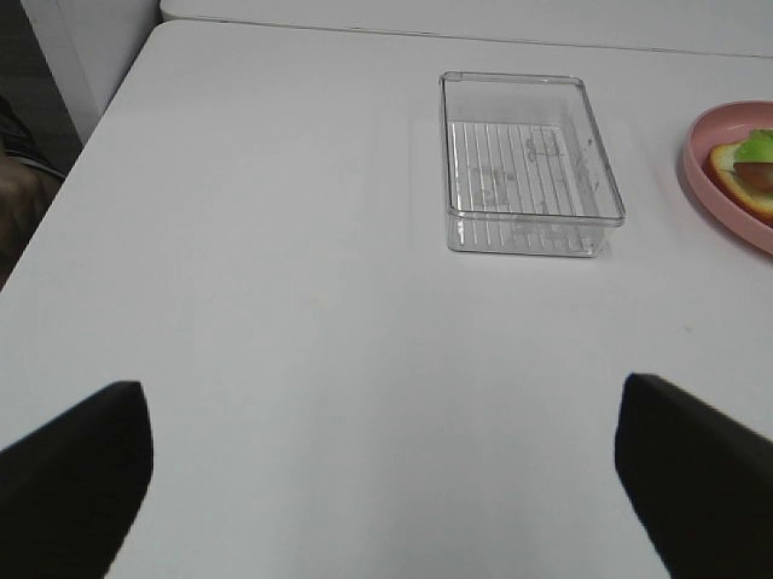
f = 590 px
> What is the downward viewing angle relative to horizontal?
52°
